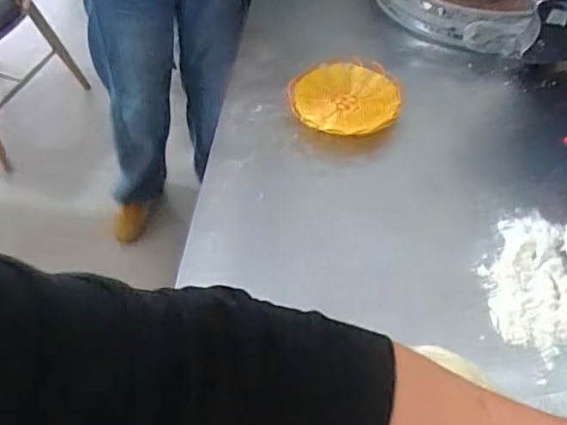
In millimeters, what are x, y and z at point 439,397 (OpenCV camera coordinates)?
(86, 100, 319)

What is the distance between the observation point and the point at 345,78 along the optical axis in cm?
98.8

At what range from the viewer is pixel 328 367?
31.3 cm

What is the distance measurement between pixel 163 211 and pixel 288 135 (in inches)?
47.68

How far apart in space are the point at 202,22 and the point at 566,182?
33.72 inches

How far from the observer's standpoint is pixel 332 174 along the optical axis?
88.7 cm

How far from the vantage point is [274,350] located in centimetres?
31.0

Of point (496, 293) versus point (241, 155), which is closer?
point (496, 293)

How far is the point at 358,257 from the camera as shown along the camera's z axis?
31.48 inches

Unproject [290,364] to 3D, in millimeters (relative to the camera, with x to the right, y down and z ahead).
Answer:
(5, 77, 308)

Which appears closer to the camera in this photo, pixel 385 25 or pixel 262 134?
pixel 262 134

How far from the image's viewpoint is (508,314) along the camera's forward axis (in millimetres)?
719

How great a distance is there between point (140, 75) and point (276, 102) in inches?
27.98

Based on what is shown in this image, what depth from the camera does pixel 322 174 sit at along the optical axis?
0.888 meters

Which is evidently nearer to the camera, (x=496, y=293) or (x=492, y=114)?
(x=496, y=293)

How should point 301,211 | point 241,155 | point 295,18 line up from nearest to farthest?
point 301,211 → point 241,155 → point 295,18

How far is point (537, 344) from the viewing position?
695mm

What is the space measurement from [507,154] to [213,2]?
0.690 meters

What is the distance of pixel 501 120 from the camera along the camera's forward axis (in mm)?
1003

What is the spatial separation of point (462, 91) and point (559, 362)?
55.7 cm

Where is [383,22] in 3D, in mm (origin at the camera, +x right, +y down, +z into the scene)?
(207, -391, 1166)

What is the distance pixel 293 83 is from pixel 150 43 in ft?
2.078

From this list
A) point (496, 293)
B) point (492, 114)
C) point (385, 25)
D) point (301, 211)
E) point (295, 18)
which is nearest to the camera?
point (496, 293)
